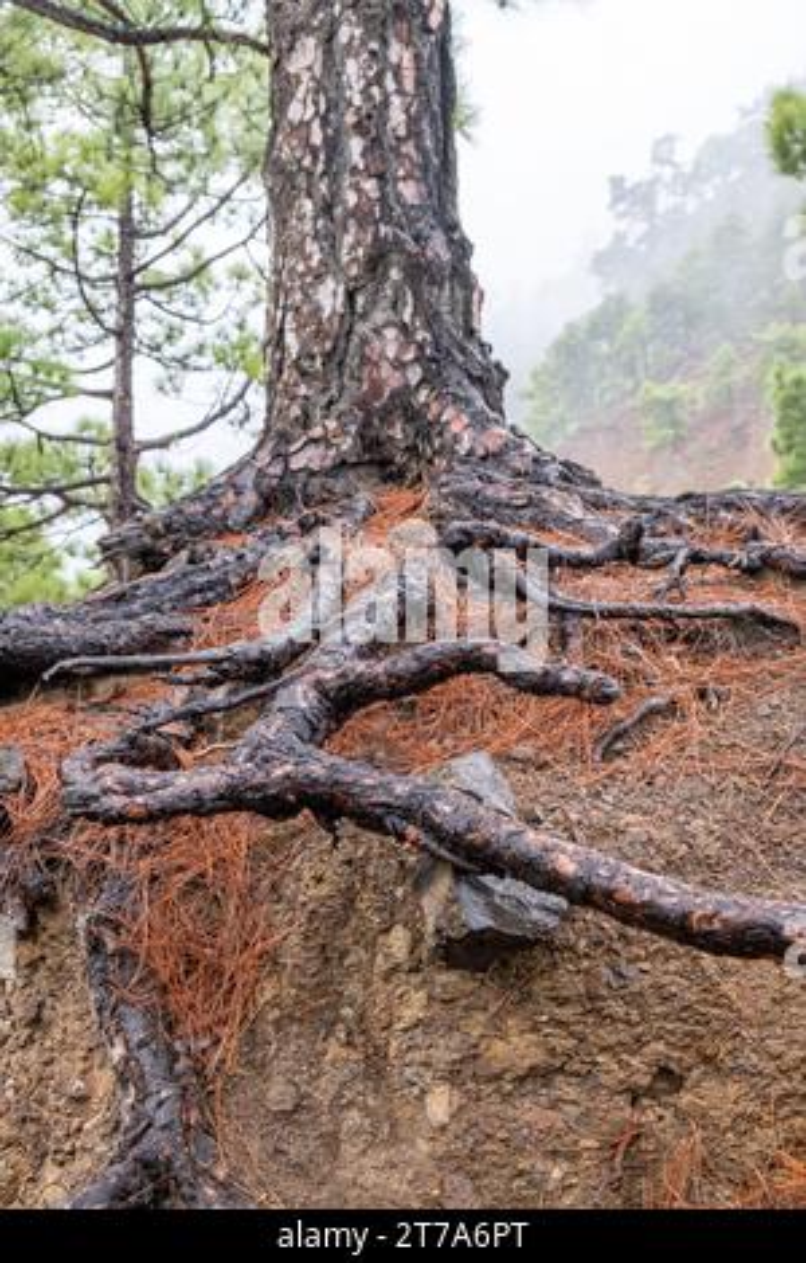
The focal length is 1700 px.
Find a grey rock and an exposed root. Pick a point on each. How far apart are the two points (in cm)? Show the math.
Grey rock: at (482, 896), depth ≈ 333.4 cm
Exposed root: at (146, 1086), depth ≈ 322.0 cm
Gap across the image ≈ 72.8 cm
Depth gap = 333.4 - 322.0 = 11.4 cm
Total distance = sqrt(gap across the image^2 + depth gap^2) = sqrt(72.8^2 + 11.4^2) = 73.7 cm
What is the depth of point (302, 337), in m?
4.92
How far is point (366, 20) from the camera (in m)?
4.99
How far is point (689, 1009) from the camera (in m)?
3.31
